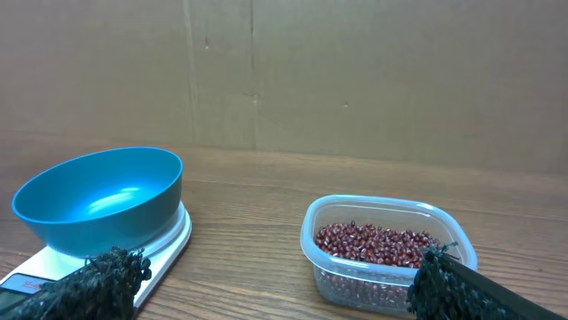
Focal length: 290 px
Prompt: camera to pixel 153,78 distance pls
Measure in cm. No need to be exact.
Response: 64

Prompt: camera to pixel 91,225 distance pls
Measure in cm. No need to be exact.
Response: 26

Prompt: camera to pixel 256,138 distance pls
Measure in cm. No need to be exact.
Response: 65

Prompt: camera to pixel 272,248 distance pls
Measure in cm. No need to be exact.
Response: 37

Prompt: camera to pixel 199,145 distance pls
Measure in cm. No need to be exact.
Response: 69

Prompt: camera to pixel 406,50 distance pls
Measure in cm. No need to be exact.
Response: 52

